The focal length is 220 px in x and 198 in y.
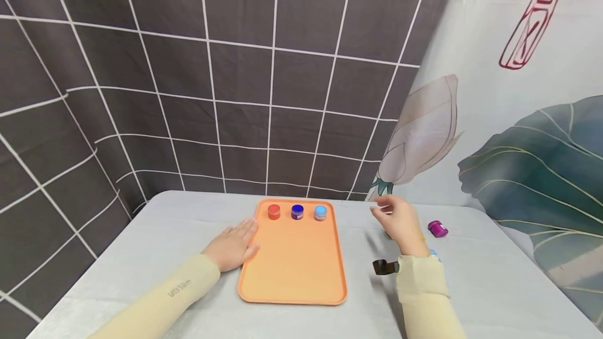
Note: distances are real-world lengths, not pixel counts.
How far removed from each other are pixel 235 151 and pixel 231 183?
124 millimetres

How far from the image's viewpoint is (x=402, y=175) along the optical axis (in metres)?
0.613

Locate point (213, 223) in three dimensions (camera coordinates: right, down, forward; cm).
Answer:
(-21.0, 14.8, 54.5)

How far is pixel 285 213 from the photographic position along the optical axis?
0.623m

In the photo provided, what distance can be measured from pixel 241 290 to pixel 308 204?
295mm

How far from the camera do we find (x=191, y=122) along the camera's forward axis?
20.87 inches

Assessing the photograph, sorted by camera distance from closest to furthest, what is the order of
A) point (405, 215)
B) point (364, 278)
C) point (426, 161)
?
point (405, 215) → point (364, 278) → point (426, 161)

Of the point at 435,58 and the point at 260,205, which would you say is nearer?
the point at 435,58

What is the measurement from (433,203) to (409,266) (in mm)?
393

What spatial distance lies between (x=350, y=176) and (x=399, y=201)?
0.191 metres

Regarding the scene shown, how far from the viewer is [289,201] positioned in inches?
25.79

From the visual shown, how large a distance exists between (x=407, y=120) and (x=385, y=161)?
14.1 centimetres

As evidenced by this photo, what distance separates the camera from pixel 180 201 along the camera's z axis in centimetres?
63.2

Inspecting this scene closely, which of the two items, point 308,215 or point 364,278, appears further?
point 308,215

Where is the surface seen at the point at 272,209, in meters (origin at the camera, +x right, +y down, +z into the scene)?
(-0.069, 0.121, 0.594)

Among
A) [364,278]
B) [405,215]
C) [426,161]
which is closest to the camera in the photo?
[405,215]

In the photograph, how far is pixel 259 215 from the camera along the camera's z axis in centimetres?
59.0

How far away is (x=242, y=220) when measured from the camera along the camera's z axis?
0.563m

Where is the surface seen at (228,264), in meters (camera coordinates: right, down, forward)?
(-0.138, 0.208, 0.437)

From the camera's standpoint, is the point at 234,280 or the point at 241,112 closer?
the point at 234,280

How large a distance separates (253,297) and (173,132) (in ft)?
1.488

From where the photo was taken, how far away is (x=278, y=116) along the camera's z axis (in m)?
0.529

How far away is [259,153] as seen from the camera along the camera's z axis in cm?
58.8
